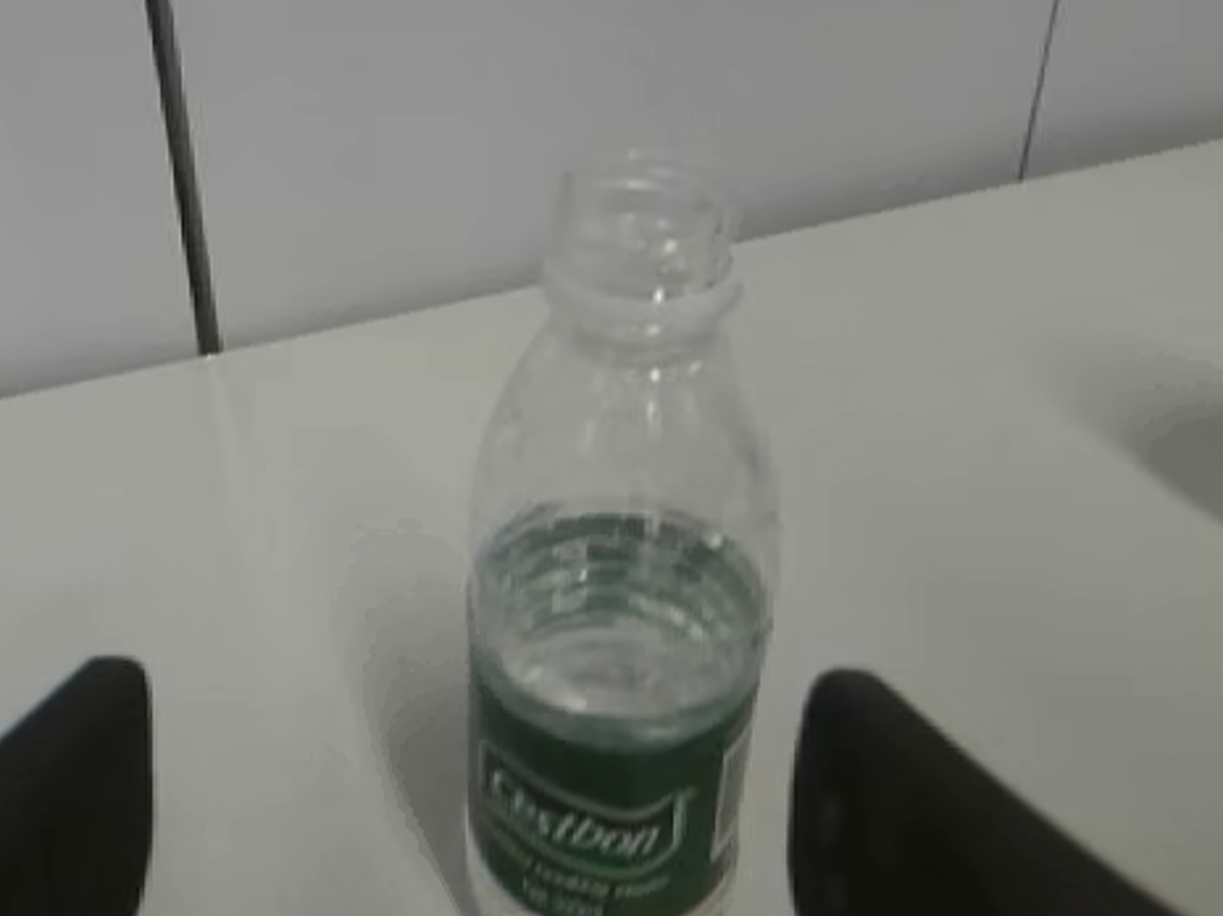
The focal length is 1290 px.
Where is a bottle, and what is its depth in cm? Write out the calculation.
Location: (624, 661)
Edges: (470, 568), (775, 586)
Apparent size = sqrt((775 - 470)**2 + (586 - 568)**2) = 306 px
Actual size ~ 5.6 cm
Depth = focal length * actual size / apparent size = 1290 * 5.6 / 306 = 23.6 cm
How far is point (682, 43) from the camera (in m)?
0.527
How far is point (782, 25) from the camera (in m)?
0.541
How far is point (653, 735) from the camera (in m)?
0.227
